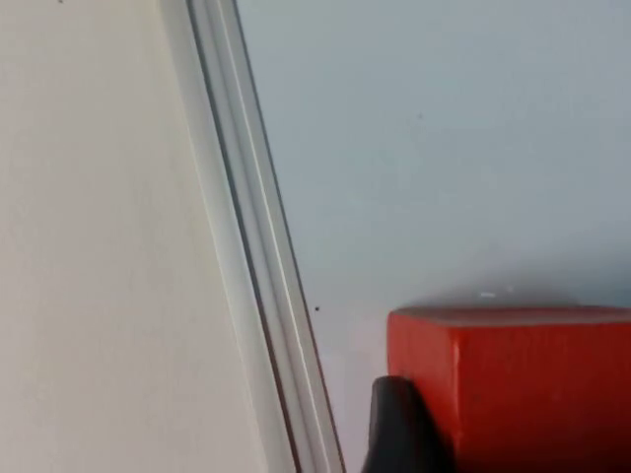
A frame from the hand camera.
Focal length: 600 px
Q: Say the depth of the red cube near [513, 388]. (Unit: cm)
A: ~8.7 centimetres
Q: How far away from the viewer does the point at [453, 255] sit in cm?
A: ~16.2 centimetres
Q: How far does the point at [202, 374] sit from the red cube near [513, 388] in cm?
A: ~8.9 centimetres
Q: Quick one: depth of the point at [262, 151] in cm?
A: ~15.6 centimetres
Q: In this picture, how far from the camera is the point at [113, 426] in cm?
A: ~15.2 centimetres
